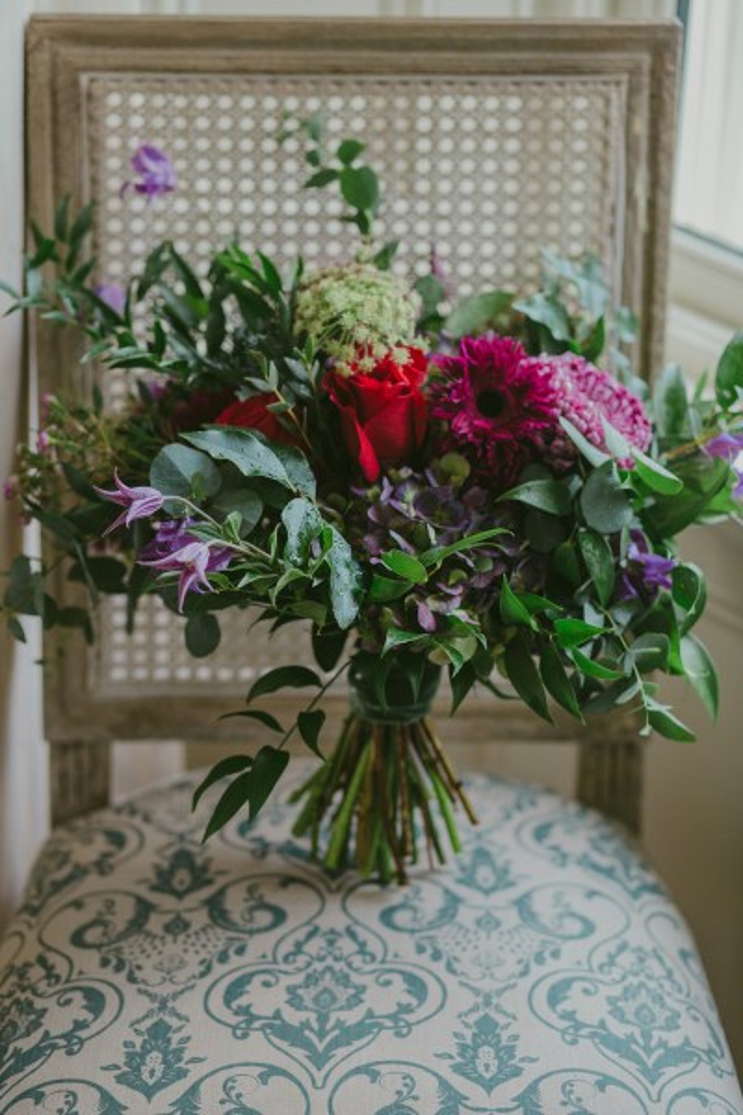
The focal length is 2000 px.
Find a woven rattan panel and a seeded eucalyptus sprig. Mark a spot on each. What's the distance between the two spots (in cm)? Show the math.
Woven rattan panel: pixel (257, 197), depth ≈ 143.2 cm
Seeded eucalyptus sprig: pixel (344, 177), depth ≈ 132.9 cm
Difference in the image plane ≈ 6.4 cm
Depth difference = 143.2 - 132.9 = 10.3 cm
Distance = sqrt(difference in the image plane^2 + depth difference^2) = sqrt(6.4^2 + 10.3^2) = 12.1 cm
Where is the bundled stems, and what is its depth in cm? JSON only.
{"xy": [381, 800], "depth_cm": 134.9}
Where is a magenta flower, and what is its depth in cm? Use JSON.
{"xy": [495, 406], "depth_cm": 120.9}
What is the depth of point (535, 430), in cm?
119.6
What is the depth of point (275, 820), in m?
1.451
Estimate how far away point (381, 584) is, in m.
1.155
